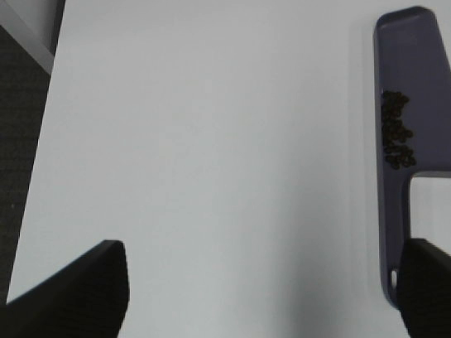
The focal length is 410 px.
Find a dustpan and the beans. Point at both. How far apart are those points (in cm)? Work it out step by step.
Dustpan: pixel (426, 79), depth ≈ 49.4 cm
Beans: pixel (397, 129), depth ≈ 47.6 cm
Gap across the image ≈ 7.3 cm
Depth gap = 49.4 - 47.6 = 1.8 cm
Total distance = √(gap across the image² + depth gap²) = √(7.3² + 1.8²) = 7.5 cm
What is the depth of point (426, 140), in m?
0.474
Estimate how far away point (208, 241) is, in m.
0.446
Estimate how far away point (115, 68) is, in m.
0.504
